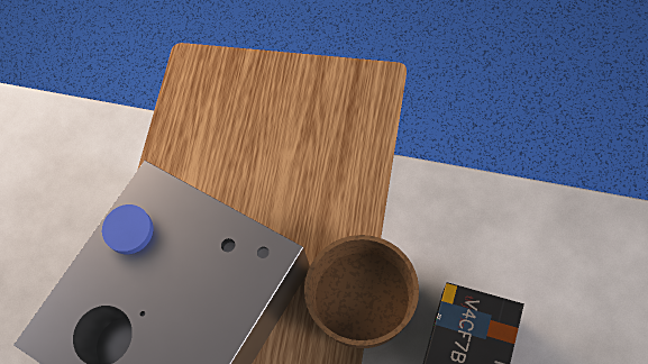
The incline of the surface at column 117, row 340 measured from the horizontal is 0°.
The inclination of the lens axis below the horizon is 66°.
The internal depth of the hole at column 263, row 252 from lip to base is 0.4 cm.
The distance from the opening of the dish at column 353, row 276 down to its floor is 2.8 cm.
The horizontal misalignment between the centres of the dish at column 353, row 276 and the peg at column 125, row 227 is 19.8 cm.
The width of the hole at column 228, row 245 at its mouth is 1.2 cm.
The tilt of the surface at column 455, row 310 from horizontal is 0°.
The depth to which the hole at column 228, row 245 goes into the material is 0.9 cm.
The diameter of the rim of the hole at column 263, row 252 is 1.0 cm.
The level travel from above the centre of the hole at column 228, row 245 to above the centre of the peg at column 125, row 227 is 8.7 cm.
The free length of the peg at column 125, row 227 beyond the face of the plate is 0.8 cm.
